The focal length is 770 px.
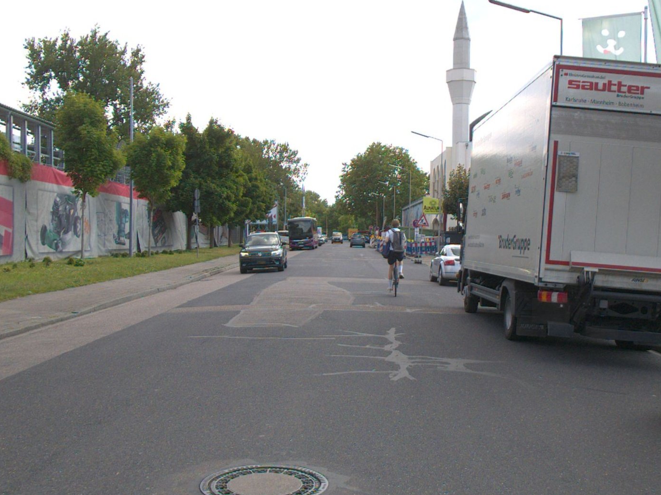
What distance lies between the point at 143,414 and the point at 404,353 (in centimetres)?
417

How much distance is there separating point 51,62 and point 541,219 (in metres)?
78.7

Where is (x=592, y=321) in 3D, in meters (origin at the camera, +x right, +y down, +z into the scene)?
(3.46, 0.92, 10.09)

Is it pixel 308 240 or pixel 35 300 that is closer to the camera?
pixel 35 300

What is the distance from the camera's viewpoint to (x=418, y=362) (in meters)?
9.32

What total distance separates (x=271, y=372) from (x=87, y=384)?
1.90m

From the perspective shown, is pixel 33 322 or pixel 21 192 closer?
pixel 33 322

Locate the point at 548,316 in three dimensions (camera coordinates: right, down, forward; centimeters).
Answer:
(279, 84, 980)

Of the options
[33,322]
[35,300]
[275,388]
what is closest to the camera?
[275,388]

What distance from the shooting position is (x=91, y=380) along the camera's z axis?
26.7ft

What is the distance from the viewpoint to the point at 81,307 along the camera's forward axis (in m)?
17.5

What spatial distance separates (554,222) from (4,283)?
16.7 m

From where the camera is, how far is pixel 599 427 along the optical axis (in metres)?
6.29

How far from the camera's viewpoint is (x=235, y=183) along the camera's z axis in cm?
5455

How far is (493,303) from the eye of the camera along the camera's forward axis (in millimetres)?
14609

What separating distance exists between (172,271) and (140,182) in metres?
10.7

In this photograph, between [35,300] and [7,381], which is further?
[35,300]

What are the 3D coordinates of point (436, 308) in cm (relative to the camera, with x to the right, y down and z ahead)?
(226, 123, 1638)

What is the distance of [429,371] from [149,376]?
3.06m

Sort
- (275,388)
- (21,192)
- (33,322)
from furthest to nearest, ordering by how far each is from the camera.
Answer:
(21,192) > (33,322) > (275,388)

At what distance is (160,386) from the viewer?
25.4 feet

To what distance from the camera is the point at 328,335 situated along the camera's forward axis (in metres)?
11.6

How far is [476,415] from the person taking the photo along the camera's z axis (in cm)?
659
